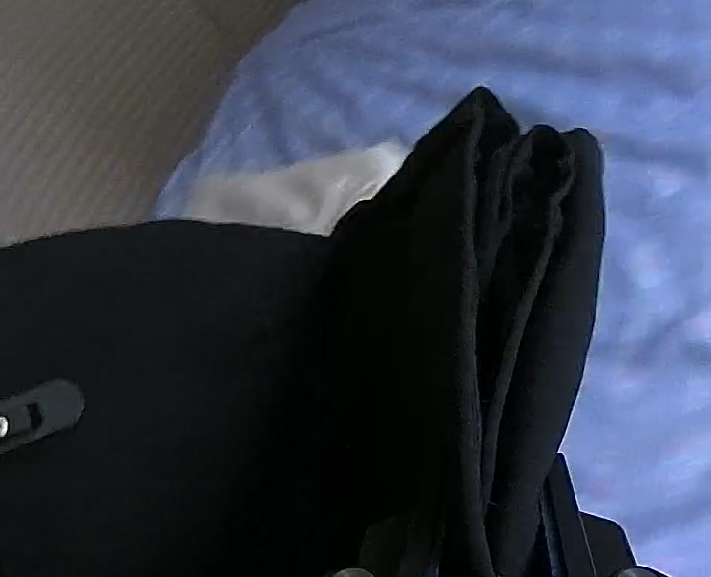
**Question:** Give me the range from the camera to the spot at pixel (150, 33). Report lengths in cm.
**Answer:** It's about 152.7 centimeters away.

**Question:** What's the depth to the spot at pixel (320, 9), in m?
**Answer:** 1.010 meters from the camera.

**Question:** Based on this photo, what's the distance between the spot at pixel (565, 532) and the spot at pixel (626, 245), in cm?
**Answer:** About 38.4 centimeters, straight-line.

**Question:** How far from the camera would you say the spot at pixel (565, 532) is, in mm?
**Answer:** It's roughly 80 millimeters from the lens.

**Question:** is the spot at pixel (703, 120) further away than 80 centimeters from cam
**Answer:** No

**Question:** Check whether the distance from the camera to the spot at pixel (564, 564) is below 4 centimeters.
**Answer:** No

